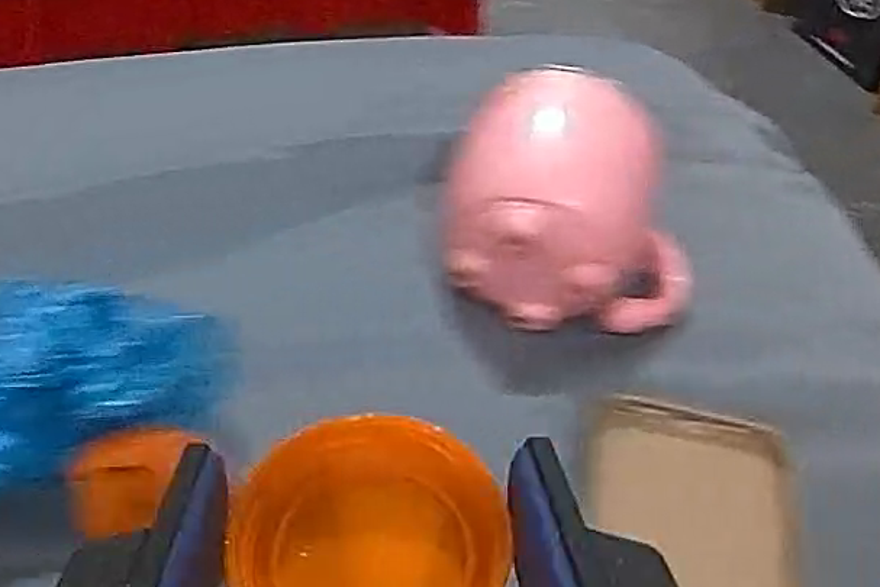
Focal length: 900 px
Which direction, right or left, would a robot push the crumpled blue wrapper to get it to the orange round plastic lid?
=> right
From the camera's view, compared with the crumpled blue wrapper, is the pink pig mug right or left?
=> right
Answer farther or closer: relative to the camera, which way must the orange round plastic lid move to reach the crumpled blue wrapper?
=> farther
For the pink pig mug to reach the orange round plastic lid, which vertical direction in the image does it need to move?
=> down
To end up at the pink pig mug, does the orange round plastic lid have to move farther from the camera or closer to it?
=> farther
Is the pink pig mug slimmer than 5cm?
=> no
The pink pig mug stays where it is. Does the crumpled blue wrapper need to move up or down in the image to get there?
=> up
